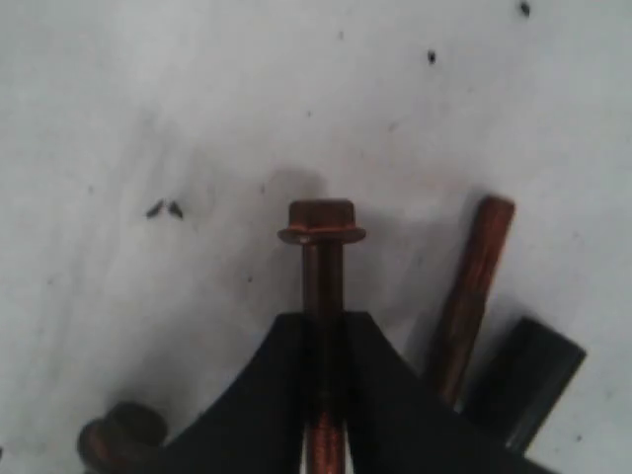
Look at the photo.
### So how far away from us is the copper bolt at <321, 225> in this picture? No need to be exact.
106 mm.

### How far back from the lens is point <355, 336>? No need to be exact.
101 mm.

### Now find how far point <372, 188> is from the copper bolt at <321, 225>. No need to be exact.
30 mm.

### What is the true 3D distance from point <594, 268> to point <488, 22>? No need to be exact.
77 mm.

